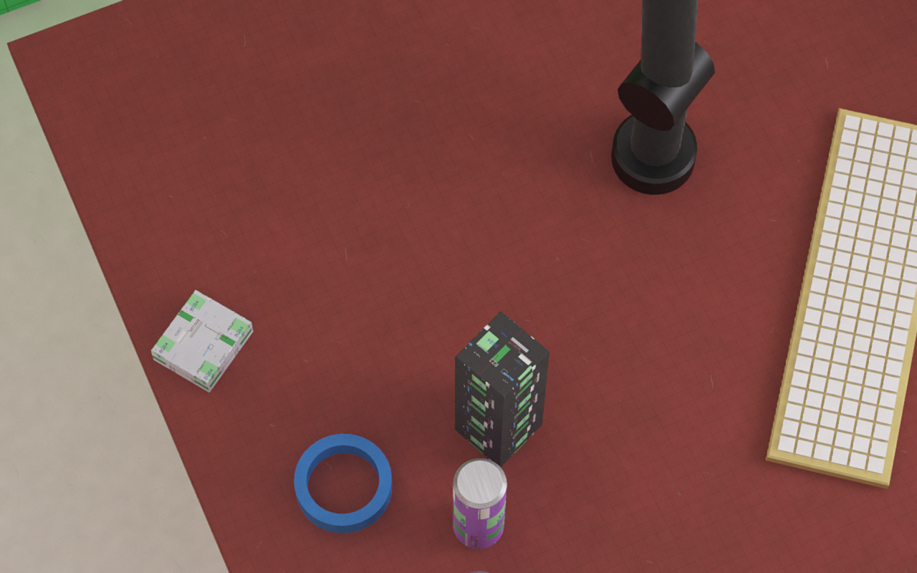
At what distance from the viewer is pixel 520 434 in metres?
2.330

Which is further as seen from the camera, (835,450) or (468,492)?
(835,450)

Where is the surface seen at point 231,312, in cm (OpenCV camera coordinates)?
(-24.4, 2.8, 240.4)

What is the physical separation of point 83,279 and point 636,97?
123.9cm

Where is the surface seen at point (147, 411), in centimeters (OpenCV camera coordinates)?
(-44.8, 18.0, 322.6)

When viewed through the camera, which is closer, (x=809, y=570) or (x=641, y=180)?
(x=809, y=570)

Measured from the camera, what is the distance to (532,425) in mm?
2346

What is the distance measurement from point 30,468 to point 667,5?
1396 mm

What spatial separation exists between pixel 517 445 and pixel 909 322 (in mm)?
447

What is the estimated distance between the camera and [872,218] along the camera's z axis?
2466mm

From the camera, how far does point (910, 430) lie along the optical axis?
237.8 cm

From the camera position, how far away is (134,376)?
10.660ft

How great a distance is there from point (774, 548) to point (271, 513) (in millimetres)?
525

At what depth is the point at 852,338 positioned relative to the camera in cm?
240.8

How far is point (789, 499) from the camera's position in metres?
2.345

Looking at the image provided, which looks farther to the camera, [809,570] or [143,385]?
[143,385]

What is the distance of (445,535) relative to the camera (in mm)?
2327

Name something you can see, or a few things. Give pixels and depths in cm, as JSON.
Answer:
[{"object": "keyboard", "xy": [854, 309], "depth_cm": 242.0}, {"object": "box", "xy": [500, 389], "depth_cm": 218.2}]
